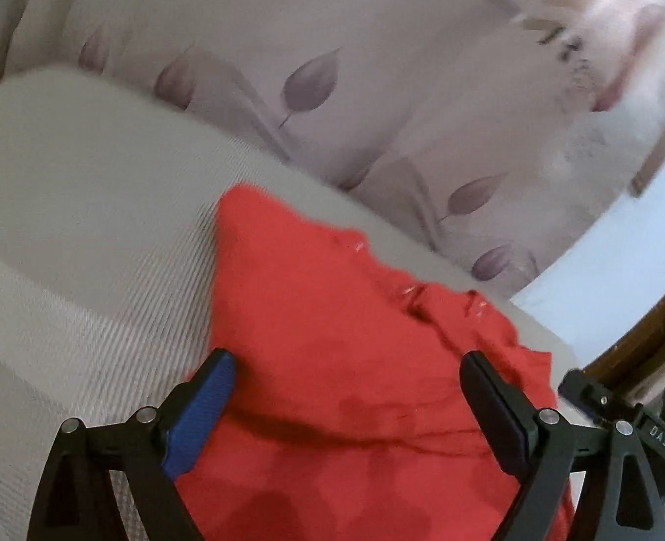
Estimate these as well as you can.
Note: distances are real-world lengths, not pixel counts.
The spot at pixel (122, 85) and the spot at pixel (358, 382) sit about 16.3 inches from each other.
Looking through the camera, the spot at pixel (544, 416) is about 2.5 inches away.
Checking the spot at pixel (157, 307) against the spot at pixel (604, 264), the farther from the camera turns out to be the spot at pixel (604, 264).
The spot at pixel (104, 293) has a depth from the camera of 4.8 inches.
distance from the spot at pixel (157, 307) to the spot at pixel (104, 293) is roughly 1.2 inches
